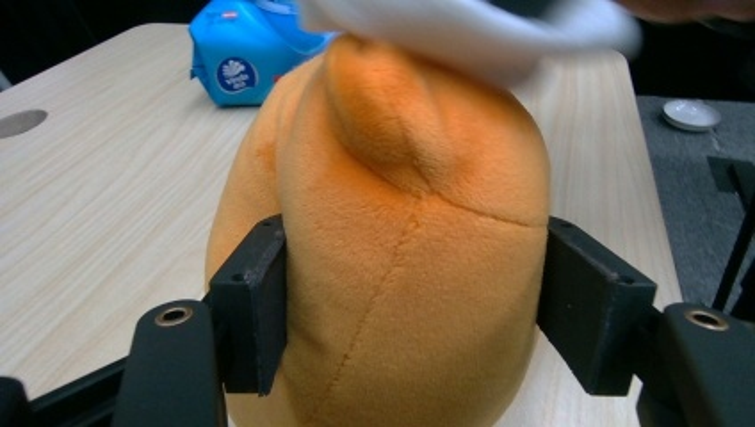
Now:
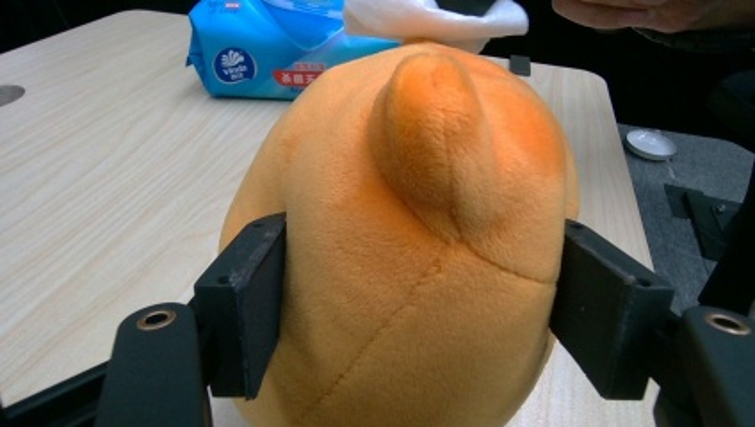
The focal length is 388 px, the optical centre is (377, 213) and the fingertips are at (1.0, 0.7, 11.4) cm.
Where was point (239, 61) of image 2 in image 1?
[240, 70]
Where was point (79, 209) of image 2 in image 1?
[94, 228]
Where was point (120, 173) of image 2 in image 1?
[132, 190]
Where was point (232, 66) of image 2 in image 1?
[234, 76]
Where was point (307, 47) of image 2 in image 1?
[304, 50]
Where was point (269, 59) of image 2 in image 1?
[269, 66]
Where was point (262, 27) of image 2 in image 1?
[260, 34]
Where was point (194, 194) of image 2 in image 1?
[201, 208]
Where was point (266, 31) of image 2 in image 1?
[263, 38]
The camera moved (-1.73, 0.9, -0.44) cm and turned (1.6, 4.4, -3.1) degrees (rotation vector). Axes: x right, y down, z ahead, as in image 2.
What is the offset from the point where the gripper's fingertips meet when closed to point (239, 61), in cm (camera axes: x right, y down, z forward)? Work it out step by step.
In image 1: (240, 70)
Lens distortion: small
Without the rotation = (240, 70) rotated by (-1.6, -4.4, 3.1) degrees = (215, 70)
Disparity in x = 215 - 239 = -24 px
Pixels from centre = 215 - 377 = -162 px
Depth = (focal length × move right - pixels from centre × move ahead) / disparity = (388 × (-1.73) - (-162) × (-0.44)) / (-24) = (-671.24 - 71.28) / (-24) = -742.52 / (-24) = 30.9 cm
Right of the camera ≈ -11.1 cm
Down from the camera ≈ -12.3 cm
From the fingertips = (right, down, depth) - fingertips = (-11.1, -12.3, 30.9) - (1.0, 0.7, 11.4) = (-12.1, -13.0, 19.5) cm
Would closing now pinch that exact spot? no
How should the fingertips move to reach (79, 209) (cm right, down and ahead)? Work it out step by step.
In image 1: (94, 228)
Lens distortion: small
Without the rotation = (94, 228) rotated by (-1.6, -4.4, 3.1) degrees = (45, 223)
Disparity in x = 45 - 79 = -34 px
Pixels from centre = 45 - 377 = -332 px
Depth = (focal length × move right - pixels from centre × move ahead) / disparity = (388 × (-1.73) - (-332) × (-0.44)) / (-34) = (-671.24 - 146.08) / (-34) = -817.32 / (-34) = 24.0 cm
Right of the camera ≈ -18.7 cm
Down from the camera ≈ -0.3 cm
From the fingertips = (right, down, depth) - fingertips = (-18.7, -0.3, 24.0) - (1.0, 0.7, 11.4) = (-19.7, -1.0, 12.6) cm
Would closing now pinch that exact spot? no
